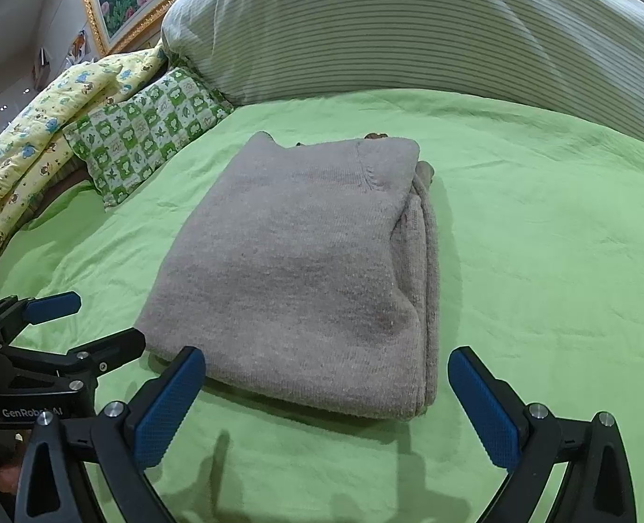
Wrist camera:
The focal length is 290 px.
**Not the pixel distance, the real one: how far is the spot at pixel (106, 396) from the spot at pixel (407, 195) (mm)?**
323 mm

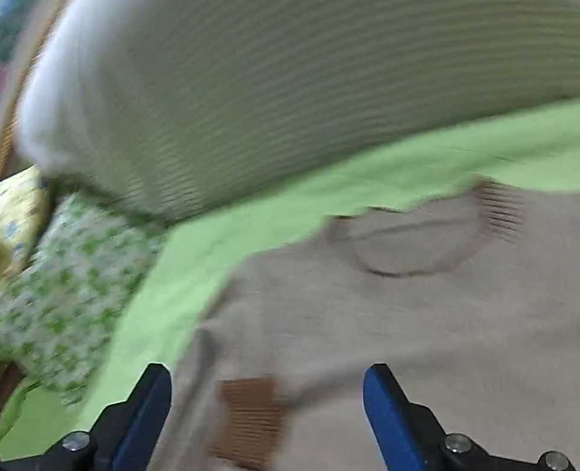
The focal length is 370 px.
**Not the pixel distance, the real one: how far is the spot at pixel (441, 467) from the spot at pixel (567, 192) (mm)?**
242 mm

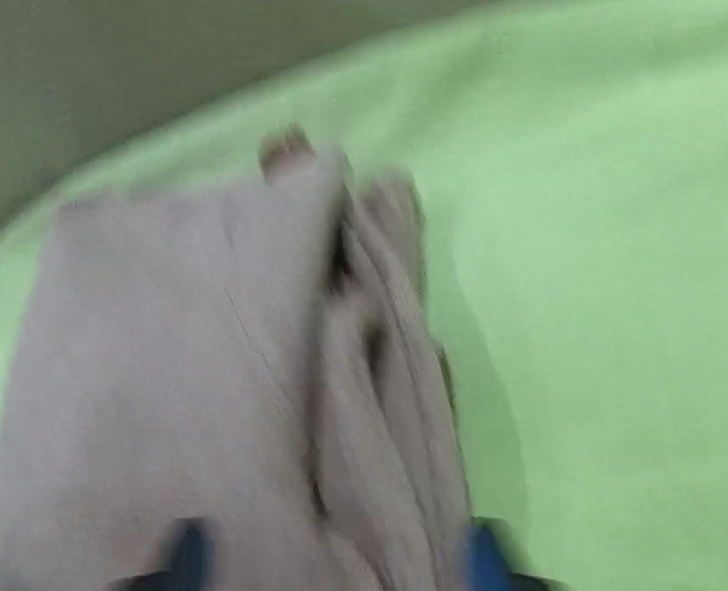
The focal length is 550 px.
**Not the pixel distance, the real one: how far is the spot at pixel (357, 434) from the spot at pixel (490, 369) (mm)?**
62 mm

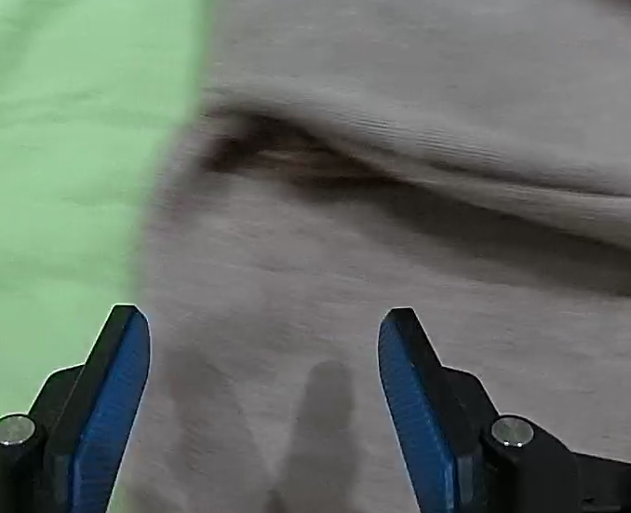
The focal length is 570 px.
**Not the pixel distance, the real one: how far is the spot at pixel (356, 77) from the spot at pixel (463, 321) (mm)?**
66 mm

